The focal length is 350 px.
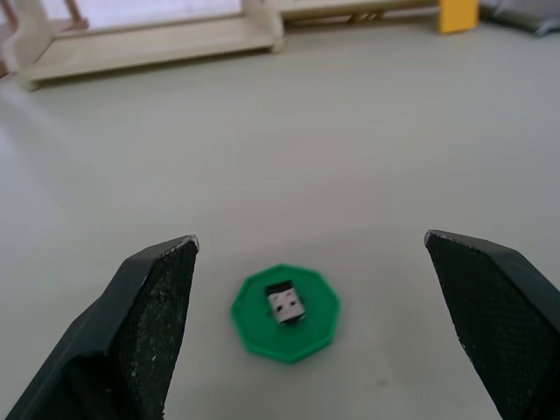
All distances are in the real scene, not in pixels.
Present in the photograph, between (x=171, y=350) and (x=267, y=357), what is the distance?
0.252 ft

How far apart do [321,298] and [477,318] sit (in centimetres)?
9.1

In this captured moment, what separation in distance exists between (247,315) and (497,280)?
4.51 inches

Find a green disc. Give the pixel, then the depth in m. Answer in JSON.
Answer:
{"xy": [285, 310], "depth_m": 0.155}

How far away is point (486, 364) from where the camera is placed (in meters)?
0.075

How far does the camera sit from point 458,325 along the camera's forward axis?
8.8 cm

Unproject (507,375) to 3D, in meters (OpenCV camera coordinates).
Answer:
(0.047, 0.034, 0.068)

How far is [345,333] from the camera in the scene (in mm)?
151

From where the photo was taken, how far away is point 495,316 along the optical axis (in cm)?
7.1

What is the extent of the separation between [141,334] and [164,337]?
11 mm

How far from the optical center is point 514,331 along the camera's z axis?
0.066 meters

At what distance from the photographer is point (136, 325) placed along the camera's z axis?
0.062 metres

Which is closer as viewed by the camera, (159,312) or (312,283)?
(159,312)

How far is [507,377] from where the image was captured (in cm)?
6.8

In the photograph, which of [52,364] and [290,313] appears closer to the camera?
[52,364]

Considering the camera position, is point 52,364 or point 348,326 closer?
point 52,364

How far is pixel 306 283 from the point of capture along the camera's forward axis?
0.561 ft

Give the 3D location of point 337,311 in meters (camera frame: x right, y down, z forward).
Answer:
(0.026, 0.047, 0.156)
